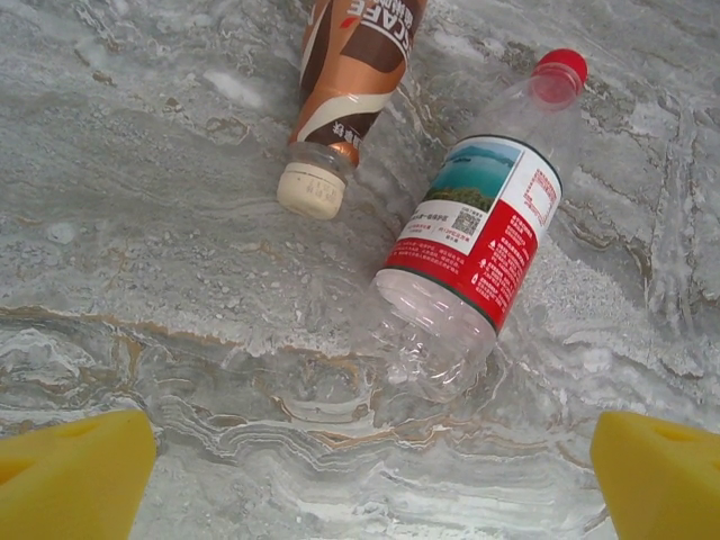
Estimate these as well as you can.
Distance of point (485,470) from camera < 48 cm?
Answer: Yes
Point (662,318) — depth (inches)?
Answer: 12.0
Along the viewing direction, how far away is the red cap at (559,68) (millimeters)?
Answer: 268
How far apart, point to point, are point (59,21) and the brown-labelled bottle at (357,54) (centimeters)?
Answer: 15.2
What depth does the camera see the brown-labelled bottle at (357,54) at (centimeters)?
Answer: 21.2
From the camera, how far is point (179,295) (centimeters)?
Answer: 21.0
